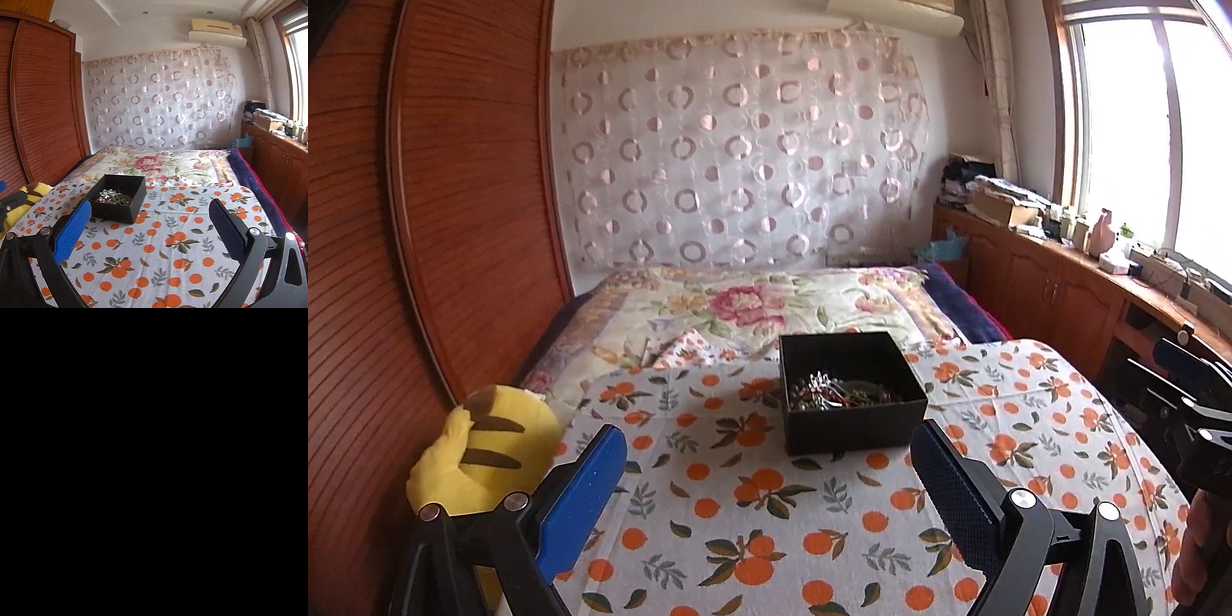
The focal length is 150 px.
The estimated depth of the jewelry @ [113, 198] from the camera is 36 cm.
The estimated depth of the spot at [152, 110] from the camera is 210 cm.
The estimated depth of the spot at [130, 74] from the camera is 195 cm.
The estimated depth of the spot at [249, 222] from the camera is 26 cm.
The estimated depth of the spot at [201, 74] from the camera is 181 cm.
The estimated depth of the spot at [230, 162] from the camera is 117 cm.
